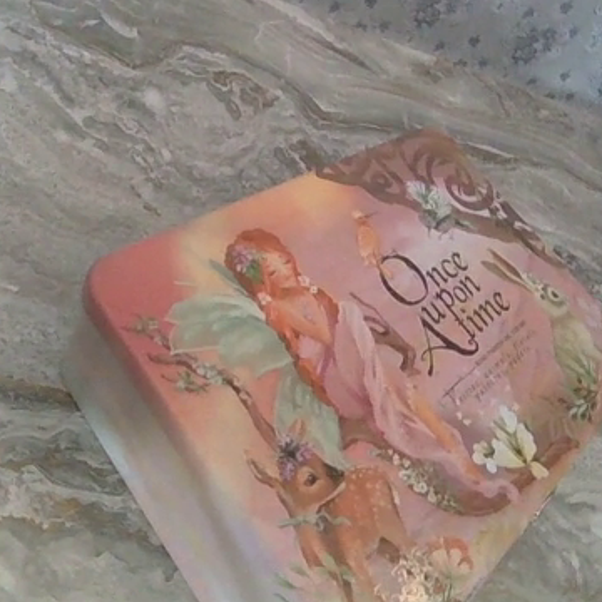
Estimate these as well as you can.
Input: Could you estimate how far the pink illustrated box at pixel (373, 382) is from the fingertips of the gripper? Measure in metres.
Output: 0.182 metres
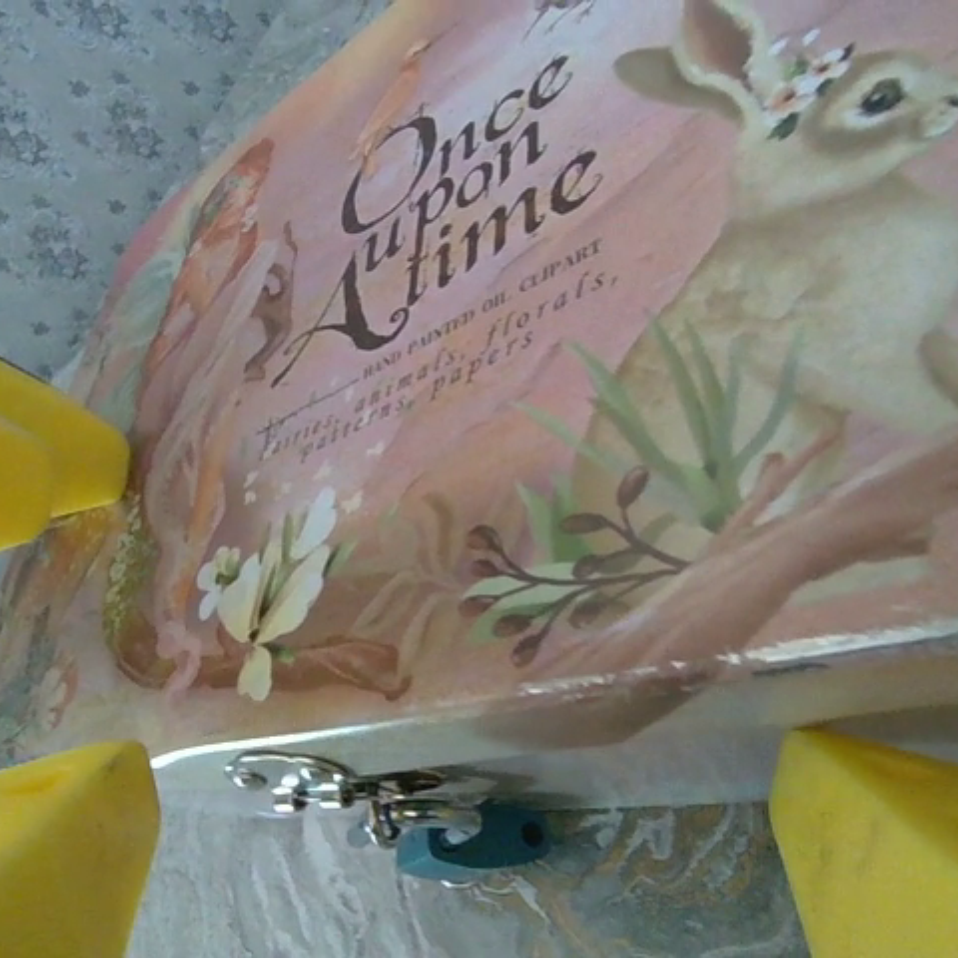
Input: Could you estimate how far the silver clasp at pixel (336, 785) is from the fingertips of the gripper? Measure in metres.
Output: 0.029 metres
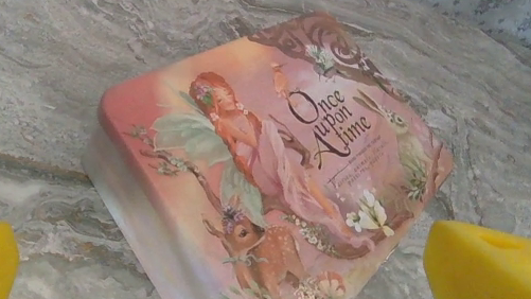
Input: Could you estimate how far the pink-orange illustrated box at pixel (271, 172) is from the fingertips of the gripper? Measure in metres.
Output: 0.172 metres
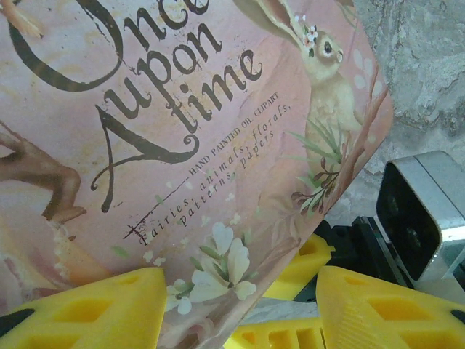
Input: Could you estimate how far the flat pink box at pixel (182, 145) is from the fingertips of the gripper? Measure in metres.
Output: 0.048 metres
